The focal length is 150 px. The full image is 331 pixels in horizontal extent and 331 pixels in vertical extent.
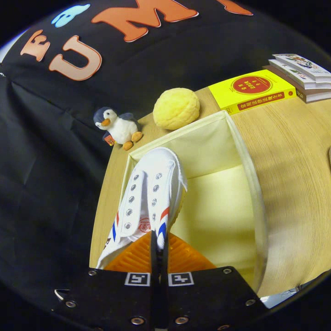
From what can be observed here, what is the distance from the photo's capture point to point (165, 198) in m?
0.14

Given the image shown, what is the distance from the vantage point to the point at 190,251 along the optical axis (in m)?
0.10

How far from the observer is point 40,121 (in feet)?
2.19

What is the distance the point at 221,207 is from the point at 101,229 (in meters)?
0.41

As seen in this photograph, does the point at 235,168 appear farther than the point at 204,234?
Yes

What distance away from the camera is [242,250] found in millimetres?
199

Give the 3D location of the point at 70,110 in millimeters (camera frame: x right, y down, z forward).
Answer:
(-589, -402, 755)

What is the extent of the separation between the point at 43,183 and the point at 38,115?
0.49m

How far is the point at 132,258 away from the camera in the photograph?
89 mm

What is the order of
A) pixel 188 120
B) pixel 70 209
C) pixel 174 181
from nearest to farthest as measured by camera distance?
pixel 174 181 → pixel 188 120 → pixel 70 209

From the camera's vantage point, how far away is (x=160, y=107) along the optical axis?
1.405 feet

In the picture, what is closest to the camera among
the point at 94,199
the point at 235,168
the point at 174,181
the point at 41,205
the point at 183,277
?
the point at 183,277

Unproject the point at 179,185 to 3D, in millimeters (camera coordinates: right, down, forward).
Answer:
(14, 23, 155)

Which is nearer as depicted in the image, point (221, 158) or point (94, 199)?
point (221, 158)

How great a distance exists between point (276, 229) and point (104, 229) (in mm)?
491

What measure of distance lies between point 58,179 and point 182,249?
0.95 meters

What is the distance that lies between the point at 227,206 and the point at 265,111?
1.026 ft

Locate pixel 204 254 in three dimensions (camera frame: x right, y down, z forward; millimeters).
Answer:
(77, 193, 232)

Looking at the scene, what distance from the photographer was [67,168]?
0.84m

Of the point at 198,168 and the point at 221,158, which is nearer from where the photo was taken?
the point at 221,158

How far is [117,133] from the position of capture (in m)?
0.56

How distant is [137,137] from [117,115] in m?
0.13

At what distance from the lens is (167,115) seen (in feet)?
1.39
